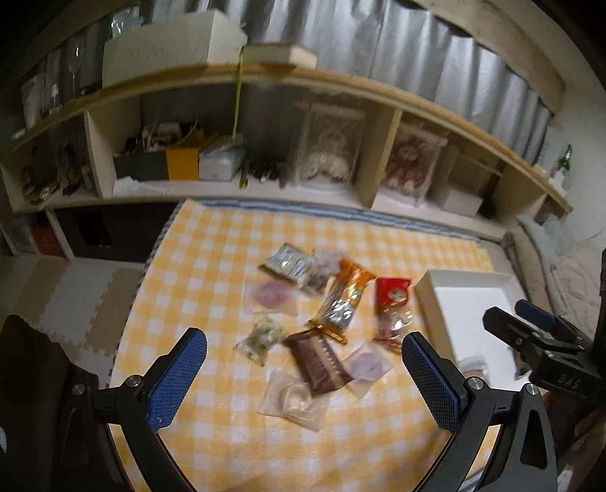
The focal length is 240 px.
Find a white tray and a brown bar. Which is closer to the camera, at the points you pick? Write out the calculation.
White tray: at (428, 302), depth ≈ 35.4 cm
Brown bar: at (316, 361), depth ≈ 27.5 cm
Compare the depths: 27.5 < 35.4
Closer: brown bar
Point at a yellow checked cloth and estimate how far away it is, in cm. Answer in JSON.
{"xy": [212, 245], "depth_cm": 36.4}
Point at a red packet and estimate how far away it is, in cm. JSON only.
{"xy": [392, 306], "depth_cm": 34.2}
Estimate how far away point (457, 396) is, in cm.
6.0
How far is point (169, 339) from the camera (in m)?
0.255
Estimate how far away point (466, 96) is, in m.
0.510
